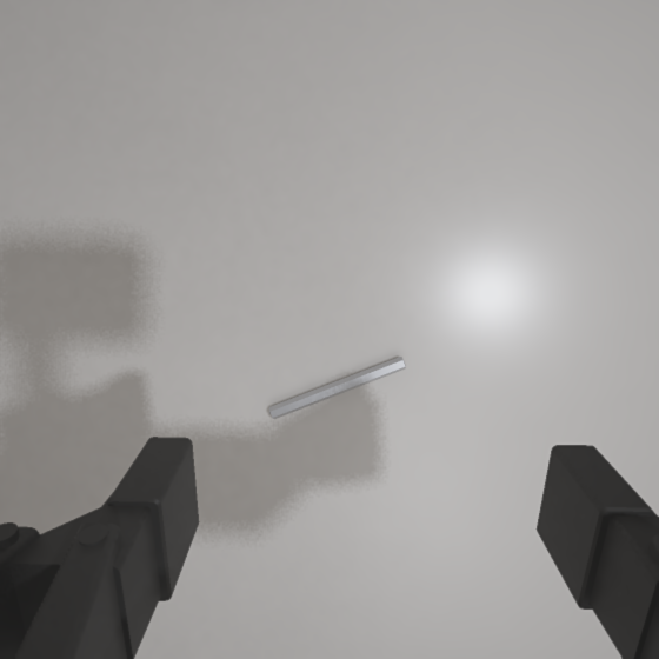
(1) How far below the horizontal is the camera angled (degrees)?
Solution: 86 deg
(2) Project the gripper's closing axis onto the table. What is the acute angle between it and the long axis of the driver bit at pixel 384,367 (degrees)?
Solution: 23 deg
